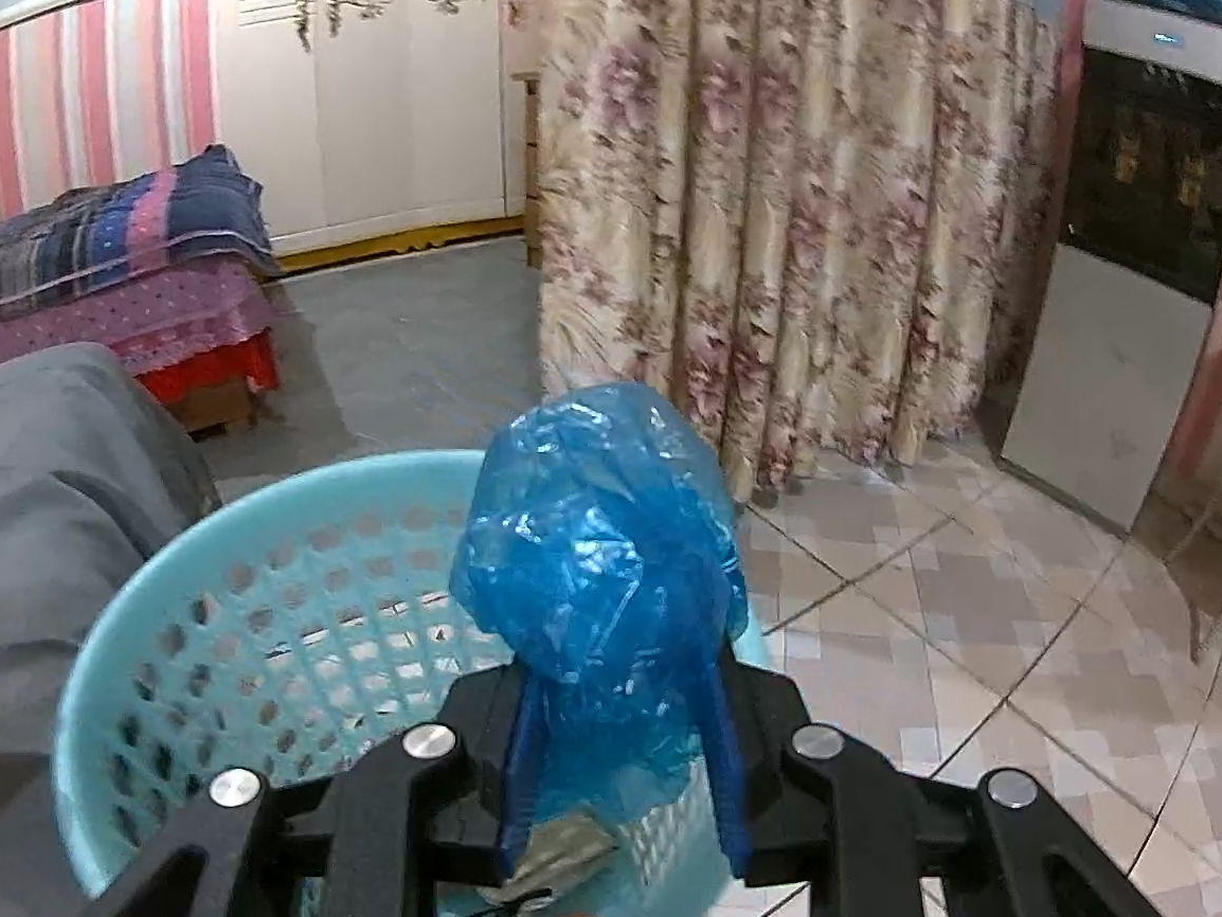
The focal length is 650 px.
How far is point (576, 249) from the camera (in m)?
0.746
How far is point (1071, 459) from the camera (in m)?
1.090
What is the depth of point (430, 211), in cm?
259.6
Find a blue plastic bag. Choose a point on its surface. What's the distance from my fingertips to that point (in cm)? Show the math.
Where the fingertips would meet: pixel (624, 629), depth ~ 12.9 cm
Blue plastic bag: pixel (596, 550), depth ~ 9.3 cm
Forward = object depth - fingertip depth = 9.3 - 12.9 = -3.6 cm
Right of the fingertips ~ -0.4 cm
Down from the fingertips ~ -2.2 cm
Distance = sqrt(forward**2 + right**2 + down**2) = sqrt((-3.6)**2 + (-0.4)**2 + (-2.2)**2) = 4.2 cm
